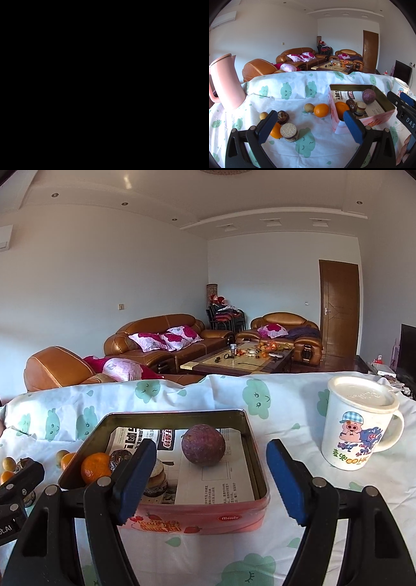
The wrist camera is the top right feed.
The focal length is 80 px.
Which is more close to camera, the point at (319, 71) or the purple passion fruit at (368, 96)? the purple passion fruit at (368, 96)
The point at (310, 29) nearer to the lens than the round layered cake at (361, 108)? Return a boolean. false
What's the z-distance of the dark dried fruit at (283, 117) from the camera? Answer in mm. 175 millimetres
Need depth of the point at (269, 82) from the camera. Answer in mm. 285 millimetres
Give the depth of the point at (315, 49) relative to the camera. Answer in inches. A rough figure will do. 160 inches
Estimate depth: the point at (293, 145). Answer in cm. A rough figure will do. 13 centimetres
